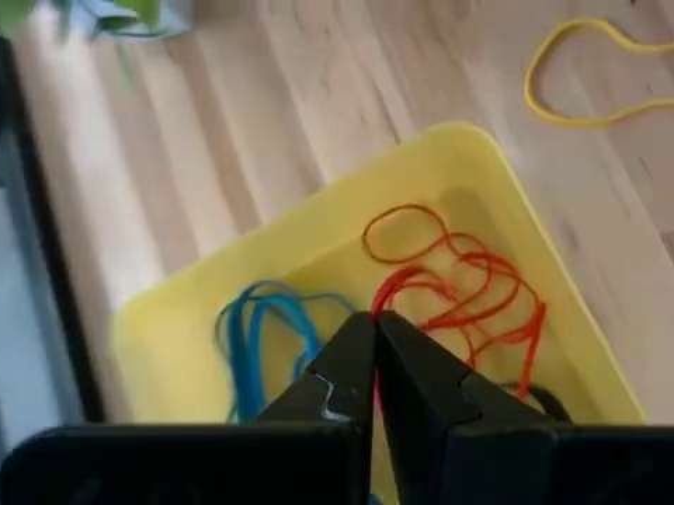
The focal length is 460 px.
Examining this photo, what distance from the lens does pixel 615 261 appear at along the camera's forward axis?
0.202 m

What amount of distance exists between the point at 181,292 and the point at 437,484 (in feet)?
0.588

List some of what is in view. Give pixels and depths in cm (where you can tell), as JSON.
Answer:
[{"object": "blue band", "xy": [246, 358]}, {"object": "bin", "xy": [309, 267], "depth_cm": 24.2}]

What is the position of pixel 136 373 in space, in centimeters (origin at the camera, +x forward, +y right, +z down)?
(21.0, -9.3, 5.6)

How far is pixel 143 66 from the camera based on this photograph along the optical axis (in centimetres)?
29.2

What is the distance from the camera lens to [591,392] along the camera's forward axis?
201 mm

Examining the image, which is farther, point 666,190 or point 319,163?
point 319,163

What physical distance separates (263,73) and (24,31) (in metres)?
0.200

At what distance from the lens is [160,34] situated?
28.5cm

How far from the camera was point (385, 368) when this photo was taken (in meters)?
0.089

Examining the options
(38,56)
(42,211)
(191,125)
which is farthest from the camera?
(38,56)

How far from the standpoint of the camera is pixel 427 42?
0.235 m

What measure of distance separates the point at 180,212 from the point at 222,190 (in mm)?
32

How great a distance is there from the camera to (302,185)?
253 mm

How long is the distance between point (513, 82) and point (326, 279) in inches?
5.32

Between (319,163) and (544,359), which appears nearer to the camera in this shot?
(544,359)

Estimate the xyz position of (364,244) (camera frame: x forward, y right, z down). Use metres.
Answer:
(0.234, 0.014, -0.004)

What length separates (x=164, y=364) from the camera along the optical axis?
223 mm
